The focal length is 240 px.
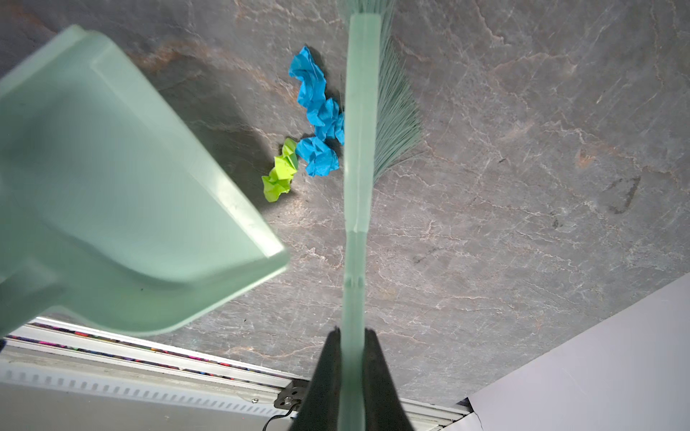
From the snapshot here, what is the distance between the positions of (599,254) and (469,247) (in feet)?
0.559

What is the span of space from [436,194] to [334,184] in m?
0.088

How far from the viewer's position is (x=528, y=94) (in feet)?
0.564

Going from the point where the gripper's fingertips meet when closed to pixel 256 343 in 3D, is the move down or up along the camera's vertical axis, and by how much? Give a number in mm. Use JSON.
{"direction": "down", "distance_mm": 102}

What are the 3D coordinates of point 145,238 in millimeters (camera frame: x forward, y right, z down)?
(179, -151, 22)

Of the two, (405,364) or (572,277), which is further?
(405,364)

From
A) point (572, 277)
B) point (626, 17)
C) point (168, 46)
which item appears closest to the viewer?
point (168, 46)

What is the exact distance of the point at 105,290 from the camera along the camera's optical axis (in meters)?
0.165

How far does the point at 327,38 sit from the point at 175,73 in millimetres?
91

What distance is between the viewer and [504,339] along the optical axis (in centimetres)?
36.2

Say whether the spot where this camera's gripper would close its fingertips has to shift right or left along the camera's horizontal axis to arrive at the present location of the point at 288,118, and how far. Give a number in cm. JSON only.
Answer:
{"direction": "left", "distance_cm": 3.9}

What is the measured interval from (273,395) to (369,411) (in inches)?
15.59

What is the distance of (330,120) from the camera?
160mm

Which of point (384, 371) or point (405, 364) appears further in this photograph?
point (405, 364)

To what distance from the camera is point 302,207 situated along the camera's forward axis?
0.650 feet

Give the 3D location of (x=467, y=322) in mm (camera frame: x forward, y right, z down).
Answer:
(323, 157, 144)

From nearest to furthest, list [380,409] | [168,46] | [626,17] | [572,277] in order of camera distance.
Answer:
[380,409], [168,46], [626,17], [572,277]

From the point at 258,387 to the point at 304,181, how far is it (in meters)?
0.328

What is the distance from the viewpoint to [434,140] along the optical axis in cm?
18.1

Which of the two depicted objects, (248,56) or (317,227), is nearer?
(248,56)

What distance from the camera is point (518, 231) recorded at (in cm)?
24.4

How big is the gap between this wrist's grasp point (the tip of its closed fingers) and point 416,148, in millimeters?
139

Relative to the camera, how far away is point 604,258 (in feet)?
0.939

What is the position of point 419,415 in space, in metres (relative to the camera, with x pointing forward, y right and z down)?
(0.490, 0.142, 0.395)

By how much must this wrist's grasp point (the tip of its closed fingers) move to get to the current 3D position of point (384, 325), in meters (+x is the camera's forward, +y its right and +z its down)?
(0.208, 0.045, 0.088)

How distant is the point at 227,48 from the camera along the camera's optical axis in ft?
0.451

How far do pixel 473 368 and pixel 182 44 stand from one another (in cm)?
52.4
